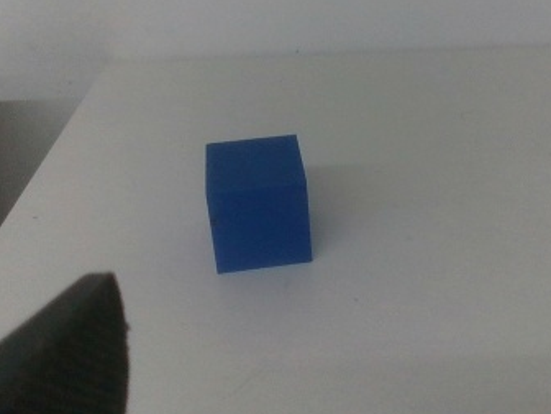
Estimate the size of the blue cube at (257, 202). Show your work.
Real span ≈ 6.6 cm
Edges: (251, 140), (265, 266)
Span in the image = √((265 − 251)² + (266 − 140)²) = 127 px
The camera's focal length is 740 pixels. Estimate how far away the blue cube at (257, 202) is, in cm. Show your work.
Depth = focal length × real span / span in the image = 740 × 6.6 / 127 = 38.5 cm
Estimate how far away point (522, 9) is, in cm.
61.6
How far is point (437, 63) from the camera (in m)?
0.618
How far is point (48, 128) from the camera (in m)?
0.686
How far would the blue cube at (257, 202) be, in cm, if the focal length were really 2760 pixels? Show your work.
Depth = focal length × real span / span in the image = 2760 × 6.6 / 127 = 143.4 cm
